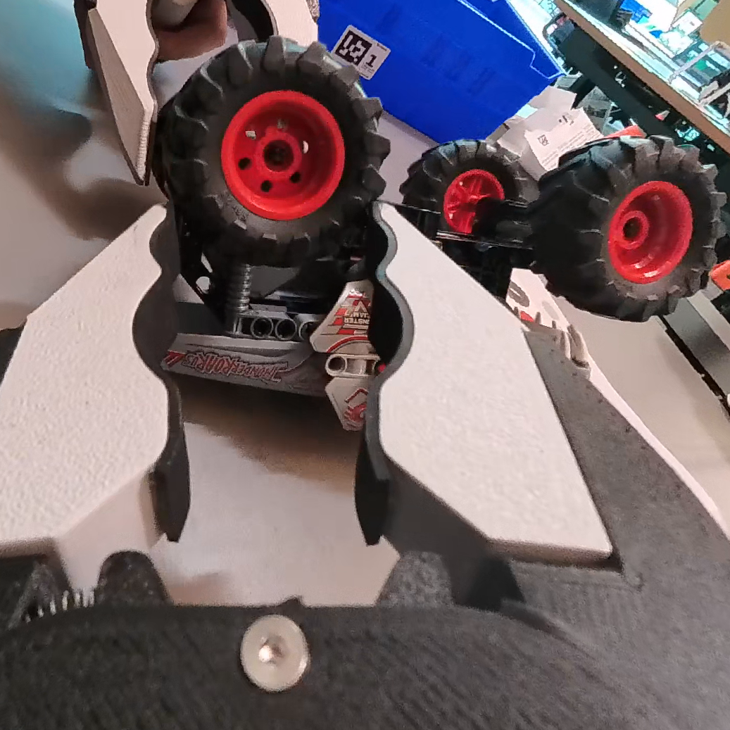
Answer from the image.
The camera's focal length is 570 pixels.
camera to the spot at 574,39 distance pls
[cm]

209.5 cm

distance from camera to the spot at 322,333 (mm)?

173 mm

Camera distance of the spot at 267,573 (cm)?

18.3 cm

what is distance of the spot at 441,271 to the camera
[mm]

108 mm

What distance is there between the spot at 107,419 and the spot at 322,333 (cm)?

10.3 cm

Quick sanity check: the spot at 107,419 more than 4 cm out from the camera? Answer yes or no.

yes

